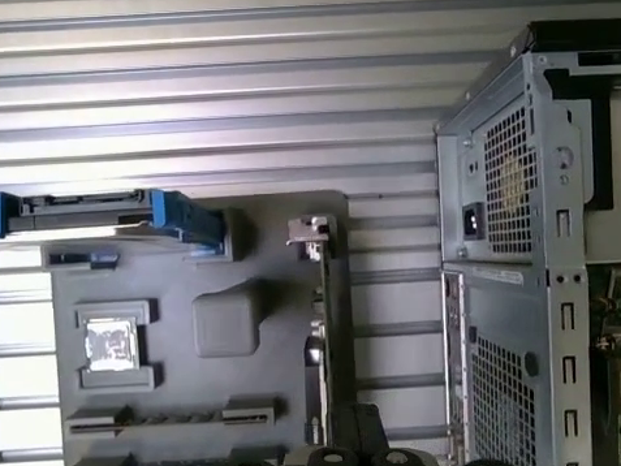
Q: From this vantage point, how far off is the upright green card @ column 324, row 322 (cm)?
A: Around 29.4cm.
Q: Which one is less deep in the scene, the surface at column 566, row 441 or the ram @ column 160, row 417?
A: The surface at column 566, row 441.
Q: In this picture, how far from the camera is the surface at column 100, row 234 (cm)?
A: Around 22.9cm.
Q: What's the z-distance of the surface at column 246, row 201 from the camera (cm)?
A: Around 37.3cm.
Q: How far back from the lens is the surface at column 372, row 391 (cm)?
A: Around 37.2cm.
Q: Distance of the surface at column 533, row 5 from the lens (cm)?
A: Around 38.1cm.
